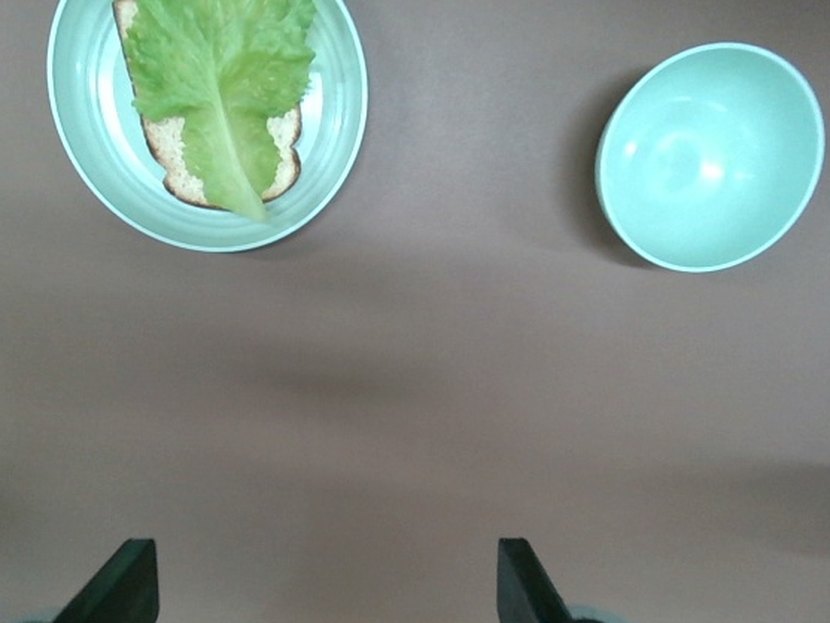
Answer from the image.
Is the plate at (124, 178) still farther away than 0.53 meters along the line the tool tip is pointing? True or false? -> false
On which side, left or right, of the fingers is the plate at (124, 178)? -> My answer: left.
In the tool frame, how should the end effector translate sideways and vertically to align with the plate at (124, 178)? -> It's 0.151 meters to the left and 0.146 meters up in the gripper's frame.
